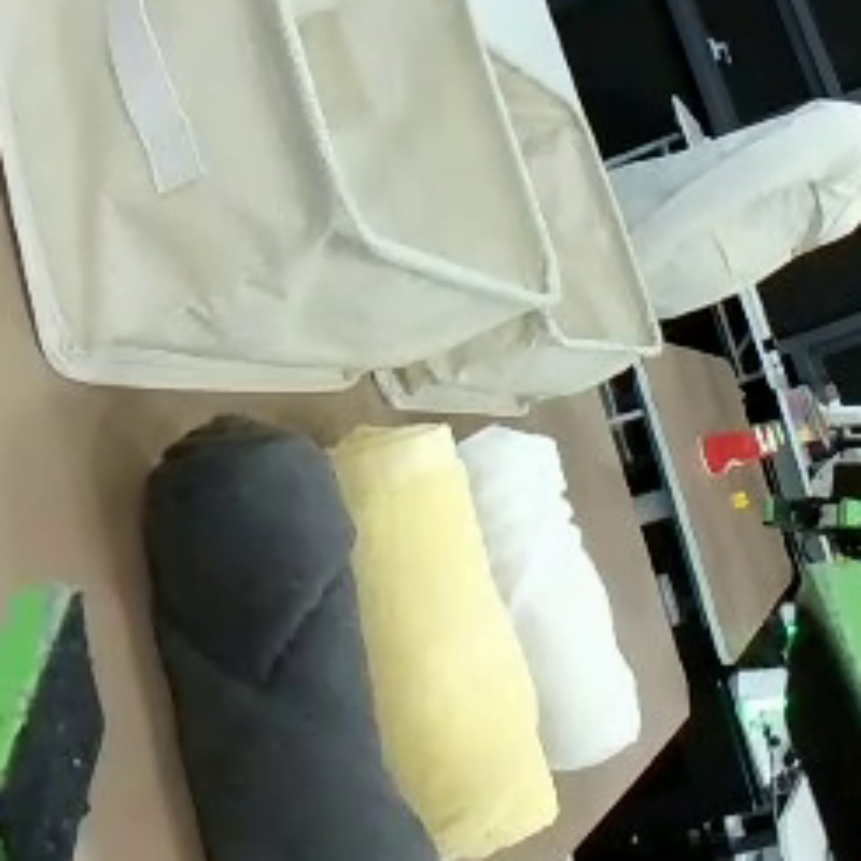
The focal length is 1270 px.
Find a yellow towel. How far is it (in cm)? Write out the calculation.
Position in the image: (453, 698)
Endpoints: (394, 428), (488, 852)
Size in the image = sqrt((488 - 394)^2 + (852 - 428)^2) = 434 px
True size ≈ 20.9 cm
Distance = focal length * true size / size in the image = 1270 * 20.9 / 434 = 61.2 cm
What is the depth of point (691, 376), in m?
2.646
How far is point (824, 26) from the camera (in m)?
4.124
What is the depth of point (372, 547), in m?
0.588
